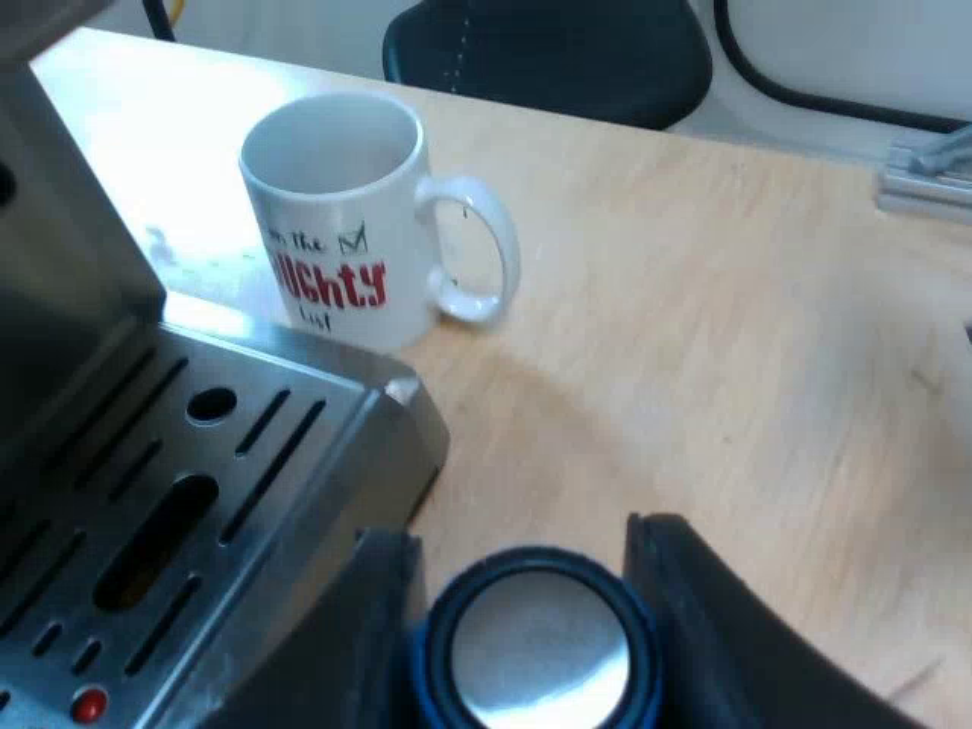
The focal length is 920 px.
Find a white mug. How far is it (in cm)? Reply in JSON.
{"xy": [342, 213], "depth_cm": 37.8}
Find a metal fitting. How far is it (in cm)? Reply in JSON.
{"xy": [927, 175], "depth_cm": 48.7}
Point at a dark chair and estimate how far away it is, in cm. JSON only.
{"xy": [547, 53], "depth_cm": 93.8}
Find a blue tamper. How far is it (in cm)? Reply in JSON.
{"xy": [539, 656], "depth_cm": 9.4}
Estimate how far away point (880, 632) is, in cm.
33.6
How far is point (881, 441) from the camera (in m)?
0.393
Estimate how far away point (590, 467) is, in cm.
39.2
